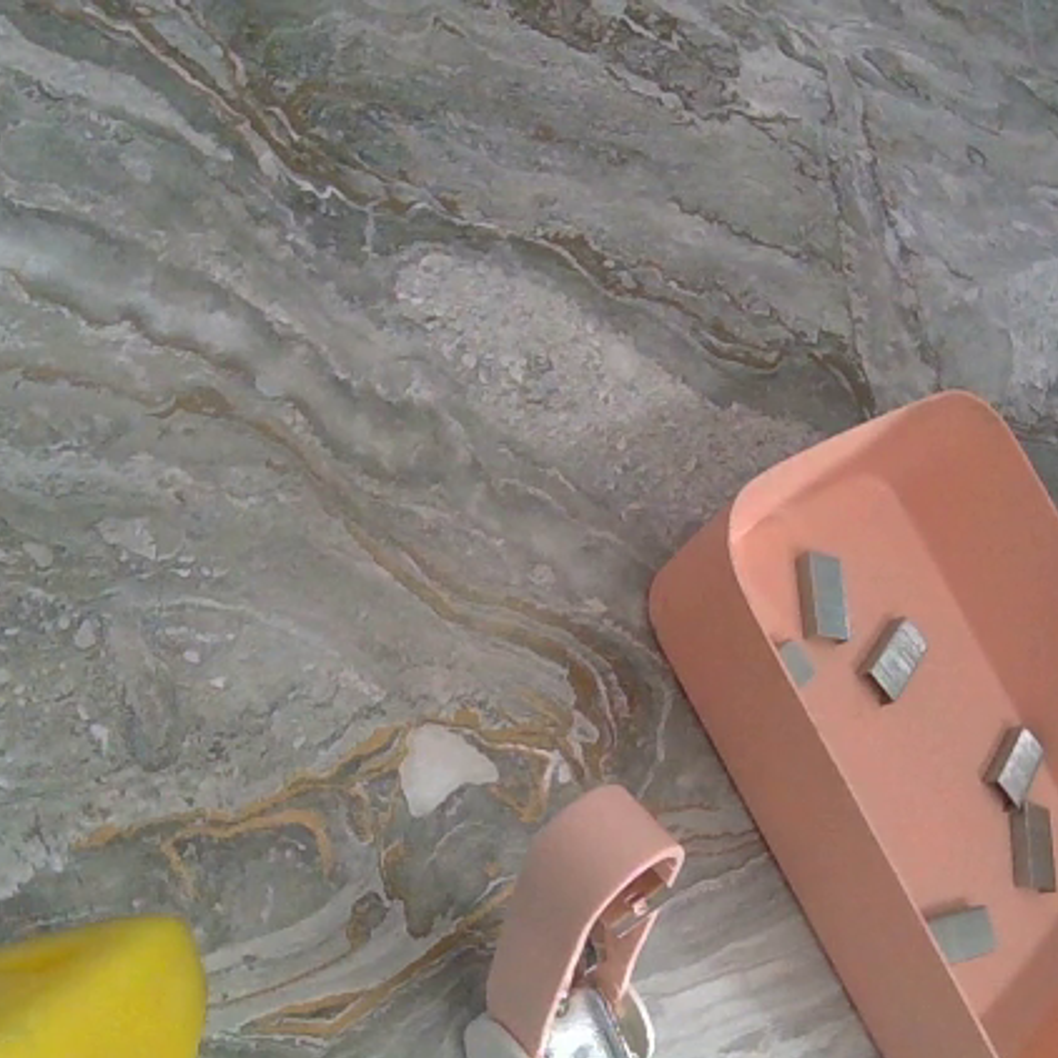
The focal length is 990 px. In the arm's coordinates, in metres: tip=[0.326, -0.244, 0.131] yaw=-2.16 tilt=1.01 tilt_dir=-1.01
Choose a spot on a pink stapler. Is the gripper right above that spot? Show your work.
Pink stapler: pixel (585, 916)
Where the gripper would land: (330, 1013)
Offset right in the picture ≈ 0.019 m
Offset up in the picture ≈ 0.011 m
Picture right, in the arm's axes = (cos(yaw), sin(yaw)) = (cos(-2.16), sin(-2.16)) = (-0.556, -0.831)
Picture up, in the arm's axes = (-sin(yaw), cos(yaw)) = (0.831, -0.556)
Move = offset right × picture right + offset up × picture up = 0.019 × (-0.556, -0.831) + 0.011 × (0.831, -0.556) = (-0.001, -0.022) m
Target = tip + move = (0.326, -0.244) + (-0.001, -0.022) = (0.325, -0.266) m
Length of the move = √((-0.001)² + (-0.022)²) = 0.022 m
Lined up (within 0.02 m)? 0.022 ≥ 0.02, so no
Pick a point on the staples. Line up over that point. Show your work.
Staples: pixel (898, 660)
Where the gripper would land: (330, 1013)
Offset right in the picture ≈ 0.149 m
Offset up in the picture ≈ 0.099 m
Picture right, in the arm's axes = (cos(yaw), sin(yaw)) = (cos(-2.16), sin(-2.16)) = (-0.556, -0.831)
Picture up, in the arm's axes = (-sin(yaw), cos(yaw)) = (0.831, -0.556)
Move = offset right × picture right + offset up × picture up = 0.149 × (-0.556, -0.831) + 0.099 × (0.831, -0.556) = (-0.001, -0.179) m
Target = tip + move = (0.326, -0.244) + (-0.001, -0.179) = (0.325, -0.423) m
Length of the move = √((-0.001)² + (-0.179)²) = 0.179 m
Already lined up (within 0.02 m)? 0.179 ≥ 0.02, so no
